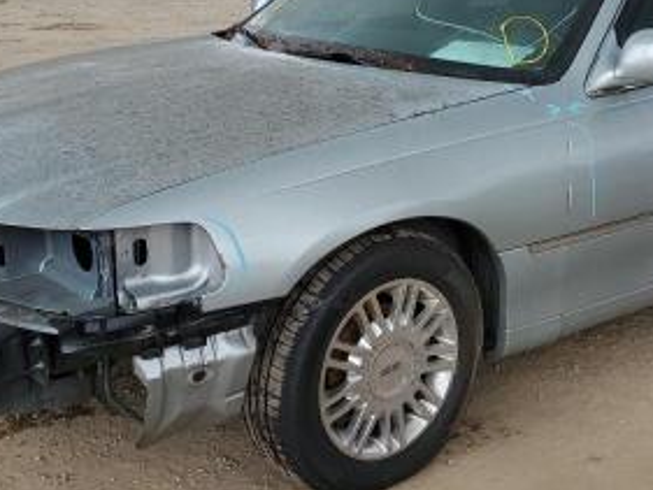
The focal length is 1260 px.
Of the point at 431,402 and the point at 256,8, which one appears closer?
the point at 431,402

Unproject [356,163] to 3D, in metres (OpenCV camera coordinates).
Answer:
(0.08, -0.22, 3.35)

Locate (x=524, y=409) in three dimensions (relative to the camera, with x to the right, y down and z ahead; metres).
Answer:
(0.66, 0.55, 4.18)

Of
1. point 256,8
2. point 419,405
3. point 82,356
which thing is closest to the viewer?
point 82,356

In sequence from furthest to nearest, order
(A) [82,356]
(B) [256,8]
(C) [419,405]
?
1. (B) [256,8]
2. (C) [419,405]
3. (A) [82,356]

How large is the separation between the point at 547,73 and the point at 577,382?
3.83 ft

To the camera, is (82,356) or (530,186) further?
(530,186)

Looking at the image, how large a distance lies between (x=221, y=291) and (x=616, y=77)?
1.49 meters

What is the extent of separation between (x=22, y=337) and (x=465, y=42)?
68.8 inches

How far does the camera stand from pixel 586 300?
3.97 metres

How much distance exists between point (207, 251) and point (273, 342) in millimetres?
319

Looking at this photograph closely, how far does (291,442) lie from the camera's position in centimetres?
334

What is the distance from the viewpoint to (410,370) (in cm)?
356

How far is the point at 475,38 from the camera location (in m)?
4.06

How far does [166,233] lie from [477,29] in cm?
148

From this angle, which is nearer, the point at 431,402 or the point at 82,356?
the point at 82,356

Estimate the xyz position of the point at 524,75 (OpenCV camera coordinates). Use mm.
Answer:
(613, -526, 3858)

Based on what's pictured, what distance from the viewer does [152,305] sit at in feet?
10.2

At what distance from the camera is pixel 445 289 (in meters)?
3.53

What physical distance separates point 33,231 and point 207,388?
64 cm

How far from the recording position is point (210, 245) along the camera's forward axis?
10.3 feet

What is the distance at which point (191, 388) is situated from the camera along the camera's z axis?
3149 millimetres

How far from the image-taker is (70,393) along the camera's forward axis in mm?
3192
